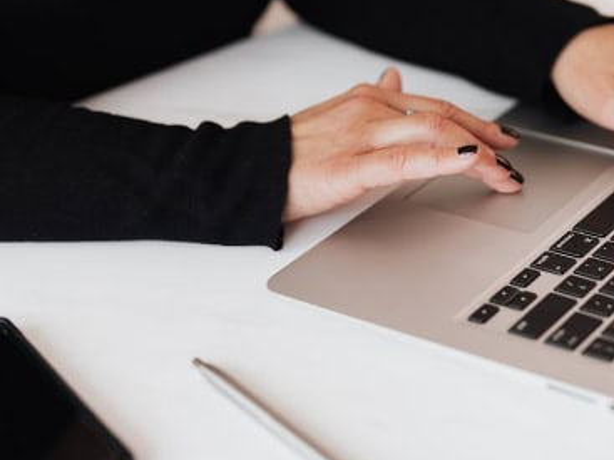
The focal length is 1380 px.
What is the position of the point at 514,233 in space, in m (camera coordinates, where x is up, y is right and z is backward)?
(0.00, 0.12, -0.83)

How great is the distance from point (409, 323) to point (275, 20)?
4.78ft

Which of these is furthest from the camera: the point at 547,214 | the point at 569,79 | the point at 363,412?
the point at 569,79

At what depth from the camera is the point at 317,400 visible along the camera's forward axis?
70cm

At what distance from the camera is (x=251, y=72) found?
1.11m

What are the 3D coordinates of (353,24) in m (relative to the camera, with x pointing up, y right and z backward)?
(0.17, 0.04, -1.15)

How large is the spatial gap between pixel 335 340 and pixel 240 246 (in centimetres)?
13

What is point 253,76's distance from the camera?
111cm

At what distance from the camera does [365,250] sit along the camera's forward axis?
0.83 m

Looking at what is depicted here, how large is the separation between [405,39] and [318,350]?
44cm

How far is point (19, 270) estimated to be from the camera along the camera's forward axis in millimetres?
844

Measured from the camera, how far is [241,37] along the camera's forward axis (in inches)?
47.4

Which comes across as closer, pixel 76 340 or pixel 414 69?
pixel 76 340

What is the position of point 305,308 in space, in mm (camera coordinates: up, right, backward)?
(-44, -1, -783)

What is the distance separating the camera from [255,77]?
1.11m

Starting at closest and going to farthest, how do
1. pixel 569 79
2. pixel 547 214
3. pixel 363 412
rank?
1. pixel 363 412
2. pixel 547 214
3. pixel 569 79

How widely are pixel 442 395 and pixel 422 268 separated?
0.39 feet

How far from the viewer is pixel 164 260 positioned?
844 millimetres

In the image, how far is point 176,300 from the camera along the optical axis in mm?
799

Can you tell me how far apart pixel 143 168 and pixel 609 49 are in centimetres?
37

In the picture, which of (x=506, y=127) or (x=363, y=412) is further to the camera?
(x=506, y=127)

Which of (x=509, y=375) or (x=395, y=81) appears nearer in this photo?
(x=509, y=375)

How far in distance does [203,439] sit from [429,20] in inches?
21.1
